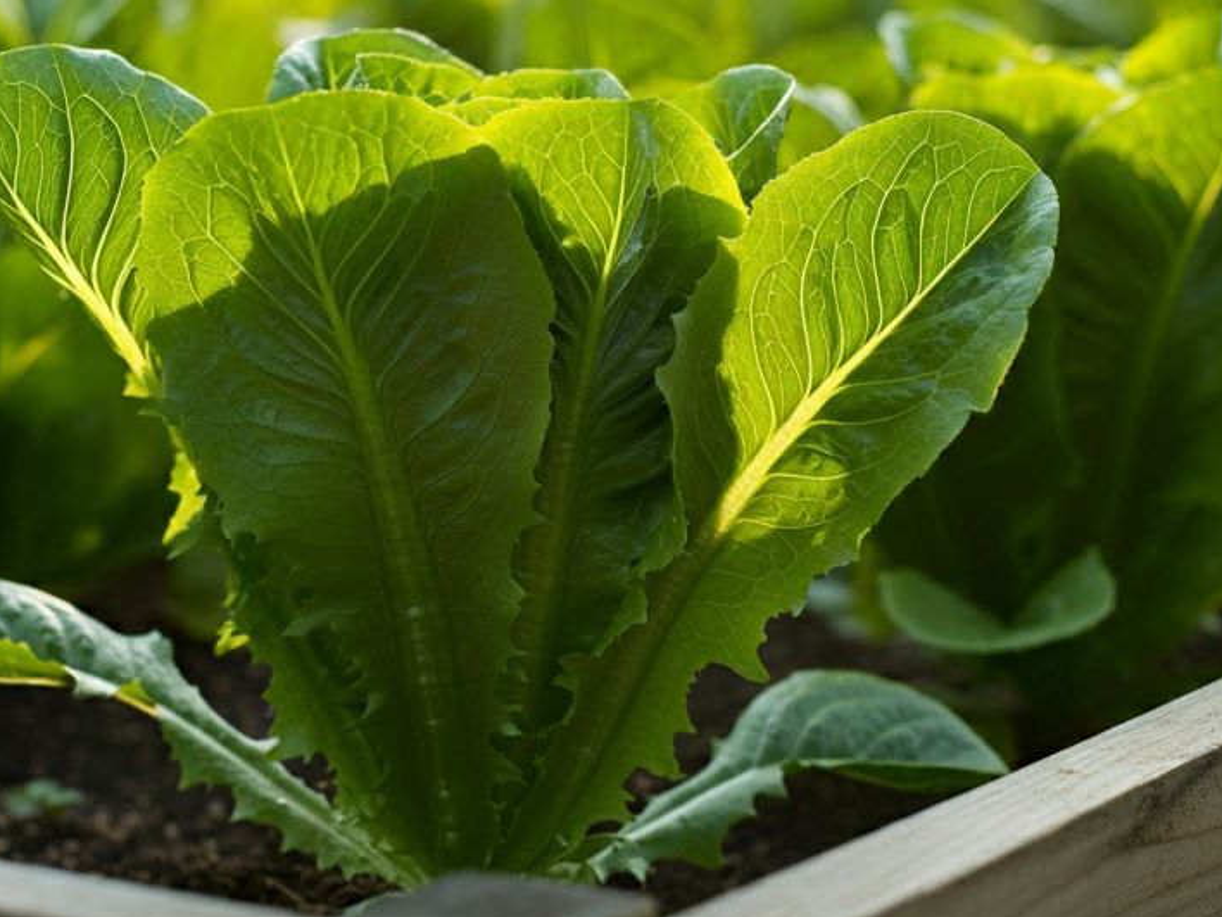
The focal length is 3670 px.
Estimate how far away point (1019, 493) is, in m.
1.149
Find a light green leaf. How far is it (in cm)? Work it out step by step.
Position in the image: (363, 425)
Edge pixels: (304, 95), (432, 866)
Size in the image = sqrt((432 - 304)^2 + (866 - 95)^2) = 782 px
Physical size: about 19.0 cm
Distance = focal length * physical size / size in the image = 3670 * 19.0 / 782 = 89.2 cm
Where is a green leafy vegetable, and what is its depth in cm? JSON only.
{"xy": [520, 432], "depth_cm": 90.0}
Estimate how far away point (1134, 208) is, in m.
1.106
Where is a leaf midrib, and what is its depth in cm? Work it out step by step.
Position in the image: (408, 569)
Edge pixels: (285, 149), (465, 855)
Size in the image = sqrt((465 - 285)^2 + (855 - 149)^2) = 729 px
Physical size: about 18.4 cm
Distance = focal length * physical size / size in the image = 3670 * 18.4 / 729 = 92.6 cm
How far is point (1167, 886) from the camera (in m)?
0.909
